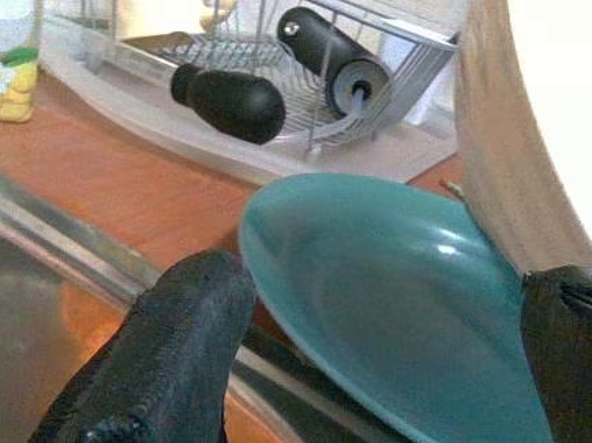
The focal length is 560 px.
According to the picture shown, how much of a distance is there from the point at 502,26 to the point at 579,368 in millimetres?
70

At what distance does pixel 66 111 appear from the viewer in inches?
15.28

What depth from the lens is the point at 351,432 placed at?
0.19 metres

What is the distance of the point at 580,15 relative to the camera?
20.5 centimetres

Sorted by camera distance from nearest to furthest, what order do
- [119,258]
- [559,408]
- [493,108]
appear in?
[559,408]
[493,108]
[119,258]

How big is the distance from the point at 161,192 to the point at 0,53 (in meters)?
0.12

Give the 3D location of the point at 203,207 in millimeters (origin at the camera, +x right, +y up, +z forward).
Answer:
(-53, 7, 321)

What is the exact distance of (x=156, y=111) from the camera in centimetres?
38.3

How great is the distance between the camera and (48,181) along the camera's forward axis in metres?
0.30

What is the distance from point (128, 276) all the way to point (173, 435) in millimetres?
184

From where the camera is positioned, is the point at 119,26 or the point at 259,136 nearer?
the point at 259,136

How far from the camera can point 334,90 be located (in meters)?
0.50

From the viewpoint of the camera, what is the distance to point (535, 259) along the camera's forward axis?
0.12 meters

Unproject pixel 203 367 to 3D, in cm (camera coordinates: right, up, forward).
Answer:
(-1.2, -2.0, 7.4)

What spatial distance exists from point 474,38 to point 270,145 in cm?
27.8

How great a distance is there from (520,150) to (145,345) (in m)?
0.08

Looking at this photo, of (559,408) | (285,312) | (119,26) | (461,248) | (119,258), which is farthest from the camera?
(119,26)

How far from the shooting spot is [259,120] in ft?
1.19

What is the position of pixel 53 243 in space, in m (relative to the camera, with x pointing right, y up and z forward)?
(-0.105, -0.010, 0.246)

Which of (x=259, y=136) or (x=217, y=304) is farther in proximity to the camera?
(x=259, y=136)

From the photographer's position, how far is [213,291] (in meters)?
0.09

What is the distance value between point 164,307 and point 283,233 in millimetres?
172

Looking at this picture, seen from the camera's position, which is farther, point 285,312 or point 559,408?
point 285,312
